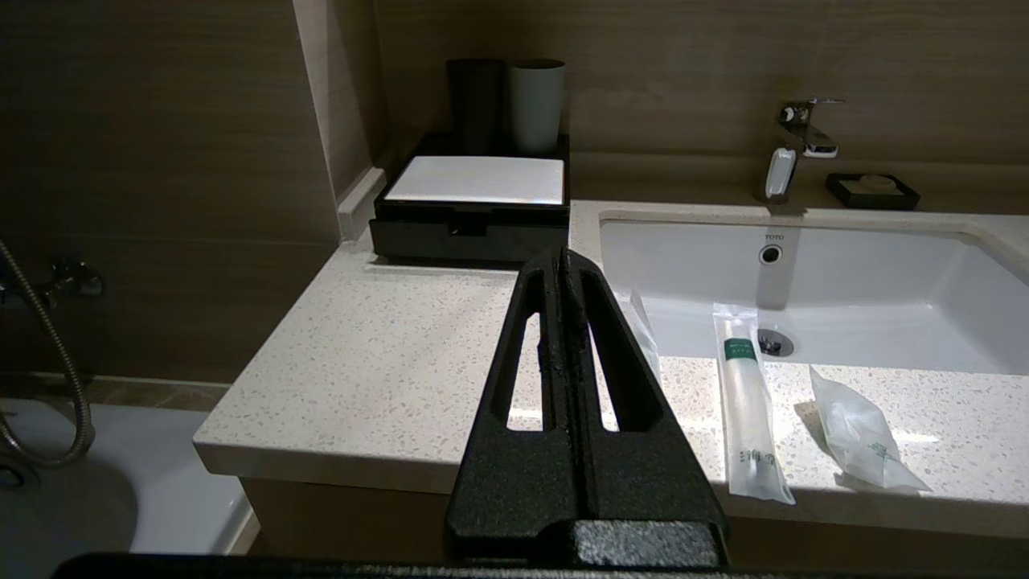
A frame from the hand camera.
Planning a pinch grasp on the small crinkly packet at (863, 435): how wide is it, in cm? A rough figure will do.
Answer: That'd be about 4 centimetres.
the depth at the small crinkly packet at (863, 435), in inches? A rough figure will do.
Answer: Looks like 14 inches.
